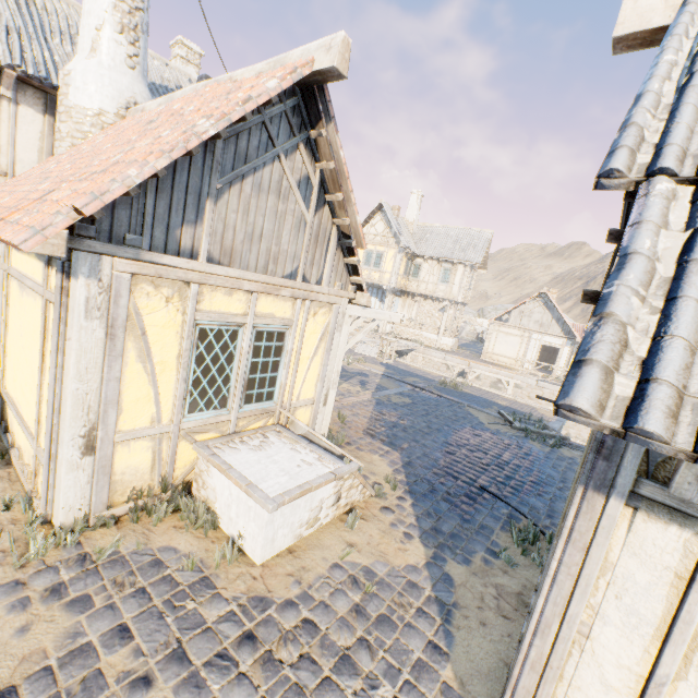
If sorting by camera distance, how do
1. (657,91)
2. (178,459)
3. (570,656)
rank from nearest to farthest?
1. (657,91)
2. (570,656)
3. (178,459)

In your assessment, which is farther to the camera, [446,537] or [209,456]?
[446,537]

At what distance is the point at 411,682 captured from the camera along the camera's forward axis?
3031 mm

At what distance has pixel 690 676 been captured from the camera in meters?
1.84

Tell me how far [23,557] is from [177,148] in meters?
4.11

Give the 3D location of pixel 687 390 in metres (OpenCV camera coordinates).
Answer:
(1.08, 0.13, 1.12)

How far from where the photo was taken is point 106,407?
3.72 metres

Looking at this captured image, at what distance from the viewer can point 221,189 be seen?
412 centimetres

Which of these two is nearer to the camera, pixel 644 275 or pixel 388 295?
pixel 644 275

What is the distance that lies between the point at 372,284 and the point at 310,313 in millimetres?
24489

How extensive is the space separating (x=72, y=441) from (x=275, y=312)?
9.25ft

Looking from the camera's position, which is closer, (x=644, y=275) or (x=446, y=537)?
(x=644, y=275)

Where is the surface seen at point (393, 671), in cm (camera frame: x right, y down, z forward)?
(39, 285, 309)

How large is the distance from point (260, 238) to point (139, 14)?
6751 millimetres

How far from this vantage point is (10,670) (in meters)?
2.54

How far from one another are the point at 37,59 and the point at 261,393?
8.20m

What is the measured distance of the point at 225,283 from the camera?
14.4ft

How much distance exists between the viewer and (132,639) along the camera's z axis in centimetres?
290

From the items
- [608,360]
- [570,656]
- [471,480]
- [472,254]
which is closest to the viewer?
[608,360]

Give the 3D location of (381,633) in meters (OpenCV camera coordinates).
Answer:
(0.31, 2.78, 3.41)

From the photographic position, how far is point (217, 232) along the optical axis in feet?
13.9

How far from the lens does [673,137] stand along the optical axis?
1.70 metres

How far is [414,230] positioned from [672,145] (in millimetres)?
30294
